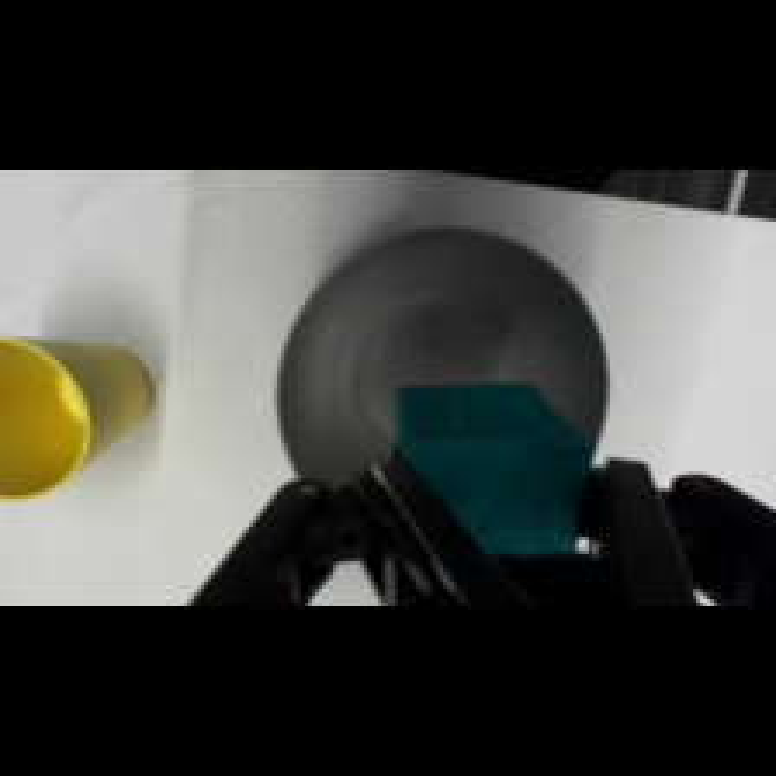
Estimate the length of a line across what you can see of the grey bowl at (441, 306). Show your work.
Real size: about 16.8 cm
Edges: (282, 377), (592, 319)
Size in pixels = sqrt((592 - 282)^2 + (377 - 319)^2) = 315 px
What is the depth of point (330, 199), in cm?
25.7
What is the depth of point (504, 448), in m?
0.116
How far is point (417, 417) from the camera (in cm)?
13.5
